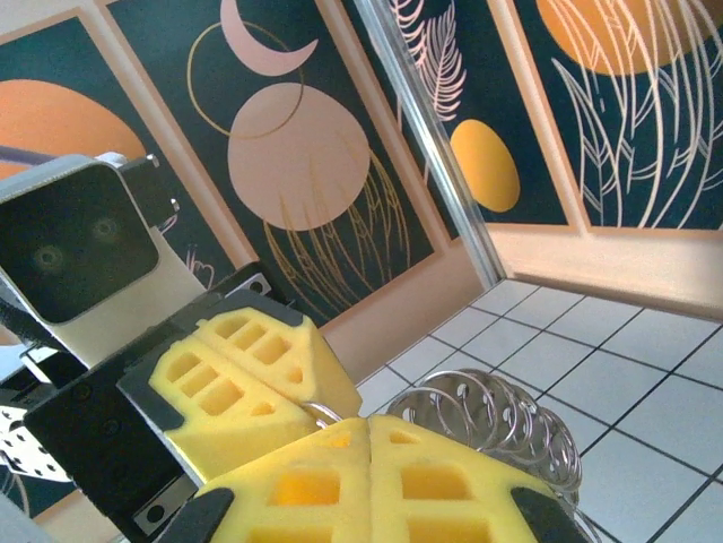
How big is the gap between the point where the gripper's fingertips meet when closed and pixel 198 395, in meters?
0.055

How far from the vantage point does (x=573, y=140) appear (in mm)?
606

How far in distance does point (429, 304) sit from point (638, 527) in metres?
0.569

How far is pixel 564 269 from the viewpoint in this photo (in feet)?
2.521

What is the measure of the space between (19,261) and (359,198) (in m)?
0.732

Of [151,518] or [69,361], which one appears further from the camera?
[69,361]

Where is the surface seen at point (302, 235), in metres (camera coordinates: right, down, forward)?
(-0.107, -0.073, 0.809)

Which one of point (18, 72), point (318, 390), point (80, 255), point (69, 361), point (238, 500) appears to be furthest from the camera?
point (18, 72)

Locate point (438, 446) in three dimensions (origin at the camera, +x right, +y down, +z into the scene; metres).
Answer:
(0.013, 0.029, 0.075)

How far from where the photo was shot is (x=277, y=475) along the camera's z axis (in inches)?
2.72

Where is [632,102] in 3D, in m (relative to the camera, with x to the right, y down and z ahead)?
(0.311, -0.199, 0.508)

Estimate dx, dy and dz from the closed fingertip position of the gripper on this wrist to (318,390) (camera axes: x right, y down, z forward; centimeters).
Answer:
(-1.3, -0.5, 2.1)

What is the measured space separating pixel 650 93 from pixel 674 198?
12.8 cm

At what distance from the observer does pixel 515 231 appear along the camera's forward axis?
82.9 cm

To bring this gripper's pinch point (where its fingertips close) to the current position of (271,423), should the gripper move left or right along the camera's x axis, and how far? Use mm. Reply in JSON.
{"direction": "left", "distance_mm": 24}

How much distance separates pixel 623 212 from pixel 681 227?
0.076 m

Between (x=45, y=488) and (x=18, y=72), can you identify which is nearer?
(x=18, y=72)

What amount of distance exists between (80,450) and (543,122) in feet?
2.174

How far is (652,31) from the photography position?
45.0 cm

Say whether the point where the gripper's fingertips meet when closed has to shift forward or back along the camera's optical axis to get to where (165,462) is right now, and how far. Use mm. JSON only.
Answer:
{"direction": "forward", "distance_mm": 66}

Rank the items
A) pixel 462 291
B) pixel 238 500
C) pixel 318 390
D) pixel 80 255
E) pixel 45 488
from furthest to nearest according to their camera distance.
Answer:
pixel 462 291, pixel 45 488, pixel 80 255, pixel 318 390, pixel 238 500

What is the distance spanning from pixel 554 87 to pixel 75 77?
680 mm

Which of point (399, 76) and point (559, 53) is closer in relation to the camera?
point (559, 53)

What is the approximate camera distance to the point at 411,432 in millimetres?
81

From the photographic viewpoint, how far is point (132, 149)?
0.690m

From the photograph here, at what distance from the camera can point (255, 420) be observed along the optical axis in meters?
0.109

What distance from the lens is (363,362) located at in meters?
0.867
